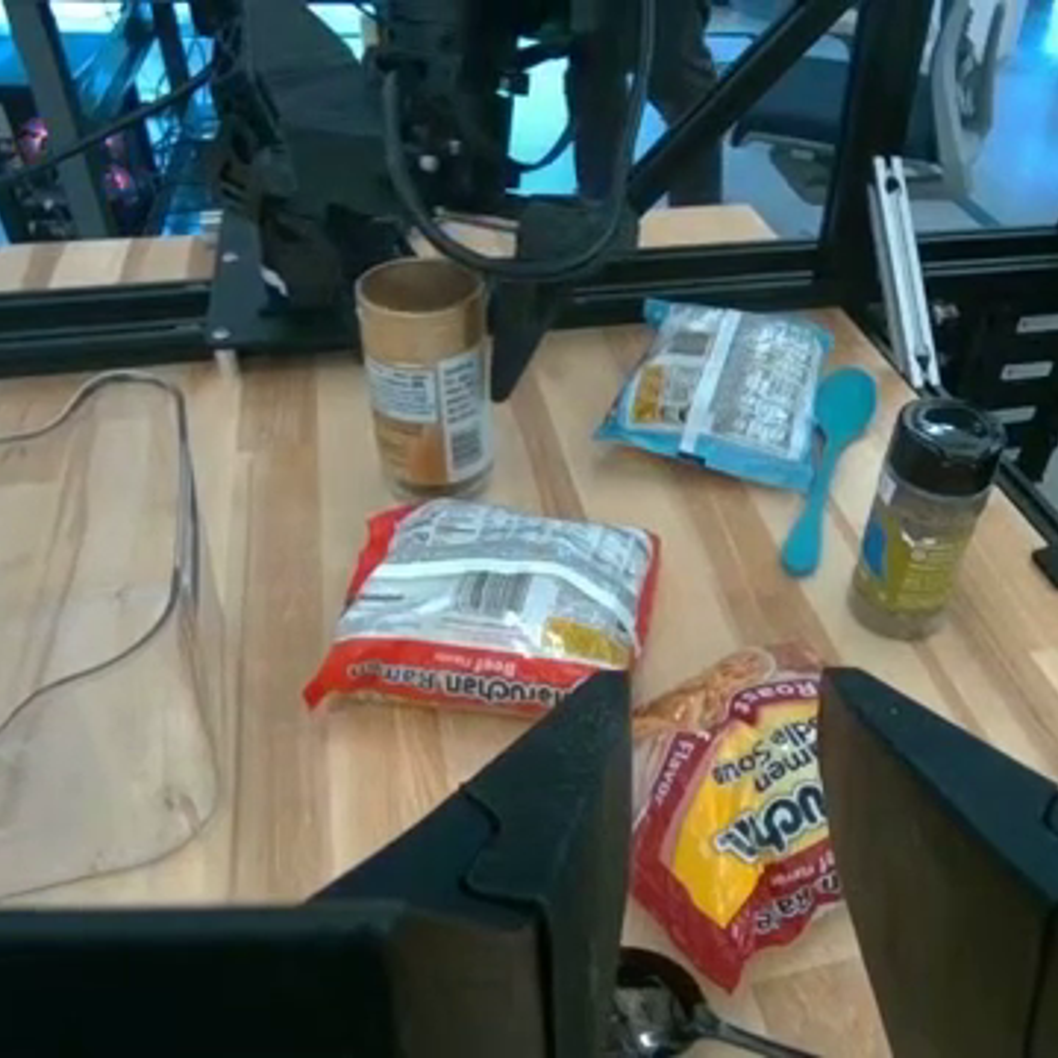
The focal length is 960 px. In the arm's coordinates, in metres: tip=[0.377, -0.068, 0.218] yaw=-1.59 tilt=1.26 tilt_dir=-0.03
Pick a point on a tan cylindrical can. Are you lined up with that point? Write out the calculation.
Tan cylindrical can: at (421, 371)
Going straight down, the gripper lands: below the picture
Gap right in the picture ≈ -0.114 m
Gap up in the picture ≈ 0.317 m
Picture right, in the arm's axes = (cos(yaw), sin(yaw)) = (cos(-1.59), sin(-1.59)) = (-0.019, -1.000)
Picture up, in the arm's axes = (-sin(yaw), cos(yaw)) = (1.000, -0.019)
Move = gap right * picture right + gap up * picture up = -0.114 * (-0.019, -1.000) + 0.317 * (1.000, -0.019) = (0.319, 0.108) m
Target = tip + move = (0.377, -0.068) + (0.319, 0.108) = (0.696, 0.040) m
Length of the move = sqrt(0.319^2 + 0.108^2) = 0.337 m
Lined up (within 0.02 m)? 0.337 >= 0.02, so no
